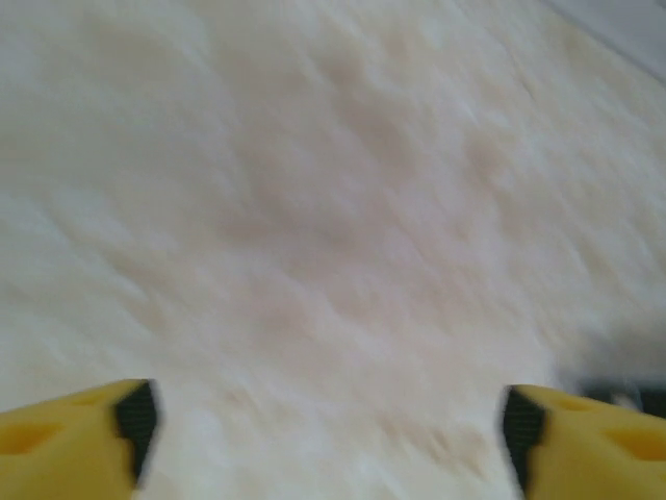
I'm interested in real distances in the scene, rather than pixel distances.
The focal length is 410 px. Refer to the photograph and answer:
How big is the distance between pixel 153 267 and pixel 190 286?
2.3 centimetres

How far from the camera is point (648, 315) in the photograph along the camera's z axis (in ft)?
1.125

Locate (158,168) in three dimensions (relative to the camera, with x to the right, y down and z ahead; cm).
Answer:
(-9.9, -5.0, 24.1)

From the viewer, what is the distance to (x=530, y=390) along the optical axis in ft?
0.279

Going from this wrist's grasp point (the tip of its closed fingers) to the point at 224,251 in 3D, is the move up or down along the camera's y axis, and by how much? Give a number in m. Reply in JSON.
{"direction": "up", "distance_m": 0.035}

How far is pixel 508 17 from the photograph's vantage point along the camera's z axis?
383mm

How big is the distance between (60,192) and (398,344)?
0.706ft

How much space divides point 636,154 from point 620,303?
0.159 m

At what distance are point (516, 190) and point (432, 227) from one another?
0.092 meters

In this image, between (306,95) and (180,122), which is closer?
(180,122)

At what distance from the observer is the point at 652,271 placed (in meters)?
0.358

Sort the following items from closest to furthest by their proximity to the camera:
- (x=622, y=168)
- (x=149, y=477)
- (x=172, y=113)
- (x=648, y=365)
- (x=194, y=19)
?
(x=149, y=477), (x=172, y=113), (x=194, y=19), (x=648, y=365), (x=622, y=168)

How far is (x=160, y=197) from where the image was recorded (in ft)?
0.779

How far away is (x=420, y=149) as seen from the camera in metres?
0.308

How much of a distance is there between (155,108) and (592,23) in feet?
1.448

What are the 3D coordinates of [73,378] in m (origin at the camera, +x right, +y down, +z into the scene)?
(-0.125, 0.062, 0.201)

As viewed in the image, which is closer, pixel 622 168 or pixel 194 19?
pixel 194 19

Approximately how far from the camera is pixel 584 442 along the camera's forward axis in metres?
0.066

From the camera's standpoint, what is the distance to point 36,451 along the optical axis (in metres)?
0.061

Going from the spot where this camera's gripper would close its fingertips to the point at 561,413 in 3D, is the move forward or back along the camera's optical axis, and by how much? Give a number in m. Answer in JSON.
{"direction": "back", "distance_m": 0.020}

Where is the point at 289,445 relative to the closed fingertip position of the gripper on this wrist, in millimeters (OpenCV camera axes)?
(-21, 72, 132)

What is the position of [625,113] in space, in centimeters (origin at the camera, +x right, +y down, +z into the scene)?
(29.9, -14.0, 40.4)

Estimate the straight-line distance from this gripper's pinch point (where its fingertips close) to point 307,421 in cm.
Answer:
15.1

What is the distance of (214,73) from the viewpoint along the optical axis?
26.9cm

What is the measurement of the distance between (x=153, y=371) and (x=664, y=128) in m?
0.521

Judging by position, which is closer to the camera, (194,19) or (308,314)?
(308,314)

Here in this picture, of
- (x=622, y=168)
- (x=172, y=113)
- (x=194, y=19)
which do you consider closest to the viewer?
(x=172, y=113)
